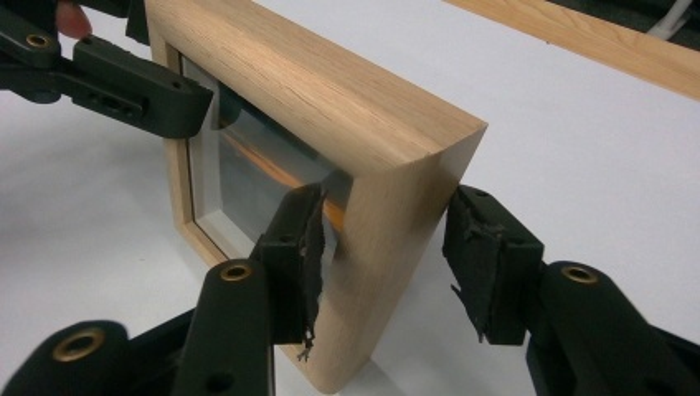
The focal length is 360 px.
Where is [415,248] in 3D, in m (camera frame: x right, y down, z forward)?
(0.017, 0.013, 0.093)

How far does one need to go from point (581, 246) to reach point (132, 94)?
20.7 cm

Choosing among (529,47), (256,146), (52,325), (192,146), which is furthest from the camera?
(529,47)

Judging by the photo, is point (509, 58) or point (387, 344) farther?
point (509, 58)

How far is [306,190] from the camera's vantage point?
3.57 inches

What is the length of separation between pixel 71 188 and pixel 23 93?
5.60 inches

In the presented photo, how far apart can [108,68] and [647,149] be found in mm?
278

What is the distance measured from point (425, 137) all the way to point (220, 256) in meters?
0.131

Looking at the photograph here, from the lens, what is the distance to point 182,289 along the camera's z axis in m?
0.184

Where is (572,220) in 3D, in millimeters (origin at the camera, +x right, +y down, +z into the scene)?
(121, 12, 193)

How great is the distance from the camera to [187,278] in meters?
0.188

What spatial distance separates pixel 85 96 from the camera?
0.372 ft

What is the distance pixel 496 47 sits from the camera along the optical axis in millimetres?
283

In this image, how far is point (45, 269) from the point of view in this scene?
19.5 cm

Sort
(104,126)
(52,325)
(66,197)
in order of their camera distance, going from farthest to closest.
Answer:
(104,126), (66,197), (52,325)

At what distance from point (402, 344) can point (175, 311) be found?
11.2 cm

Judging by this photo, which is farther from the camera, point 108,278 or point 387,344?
point 108,278

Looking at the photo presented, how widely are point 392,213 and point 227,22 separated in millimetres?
72

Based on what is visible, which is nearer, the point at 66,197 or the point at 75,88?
the point at 75,88

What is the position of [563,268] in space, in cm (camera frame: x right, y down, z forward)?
(4.1, 1.4, 6.9)

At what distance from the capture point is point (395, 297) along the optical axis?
0.112 m

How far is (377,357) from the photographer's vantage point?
16.1 cm

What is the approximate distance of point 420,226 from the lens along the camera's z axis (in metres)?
0.085
